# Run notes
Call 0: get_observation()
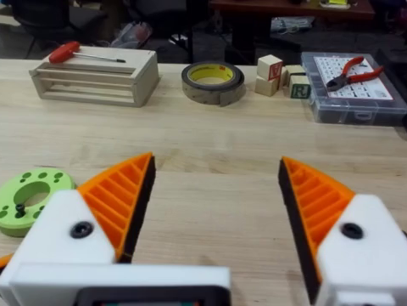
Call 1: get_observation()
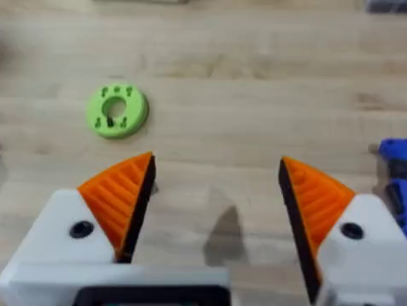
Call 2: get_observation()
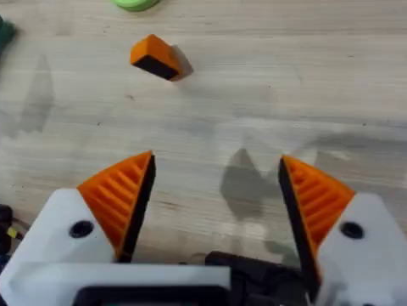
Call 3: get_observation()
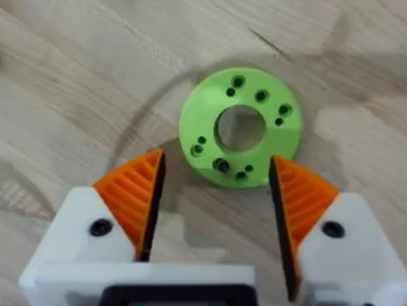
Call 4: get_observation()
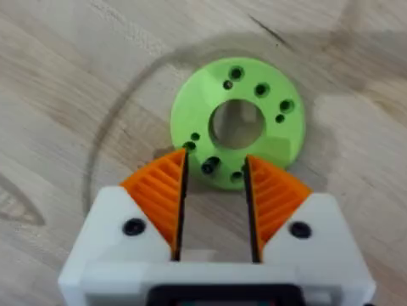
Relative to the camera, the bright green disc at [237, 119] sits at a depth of 21.7 centimeters.
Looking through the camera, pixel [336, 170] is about 22.3 centimeters away.
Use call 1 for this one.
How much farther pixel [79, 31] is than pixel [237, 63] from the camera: 7.3 centimeters.
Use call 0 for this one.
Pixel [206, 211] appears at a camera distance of 35.5 centimeters.
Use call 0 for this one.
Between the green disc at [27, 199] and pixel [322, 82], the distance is 45.8 centimeters.
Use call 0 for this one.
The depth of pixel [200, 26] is 327.2 centimeters.
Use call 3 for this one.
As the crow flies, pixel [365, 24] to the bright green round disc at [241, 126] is 11.2 centimeters.
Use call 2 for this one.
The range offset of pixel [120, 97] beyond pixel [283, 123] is 6.1 centimeters.
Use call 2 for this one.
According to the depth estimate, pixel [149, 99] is 37.8 centimeters from the camera.
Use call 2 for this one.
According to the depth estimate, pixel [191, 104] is 36.1 centimeters from the camera.
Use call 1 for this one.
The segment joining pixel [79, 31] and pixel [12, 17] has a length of 14.9 centimeters.
